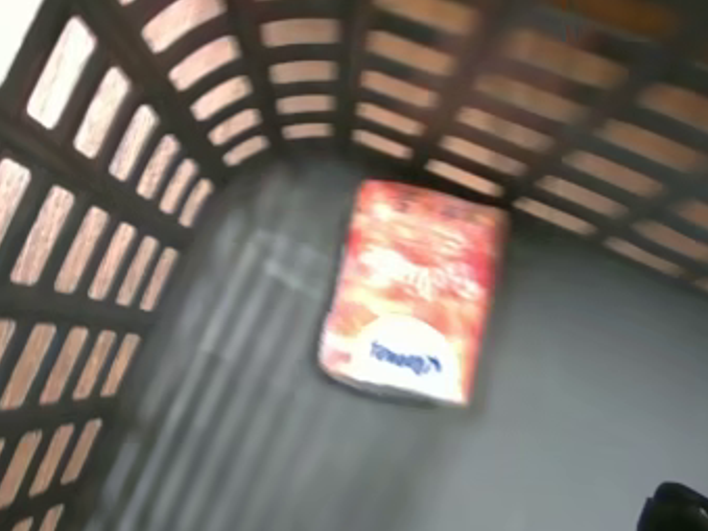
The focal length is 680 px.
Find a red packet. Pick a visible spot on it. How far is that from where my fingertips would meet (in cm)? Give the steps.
Where the fingertips would meet: at (290, 525), depth ≈ 9.5 cm
Red packet: at (404, 327), depth ≈ 24.9 cm
Ahead = object depth − fingertip depth = 24.9 − 9.5 = 15.4 cm
Right of the fingertips ≈ 4.0 cm
Down from the fingertips ≈ -1.8 cm
Straight-line distance = √(ahead² + right² + down²) = √(15.4² + 4.0² + (-1.8)²) = 16.0 cm
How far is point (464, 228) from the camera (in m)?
0.253
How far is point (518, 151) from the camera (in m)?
0.213
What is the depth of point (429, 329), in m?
0.248
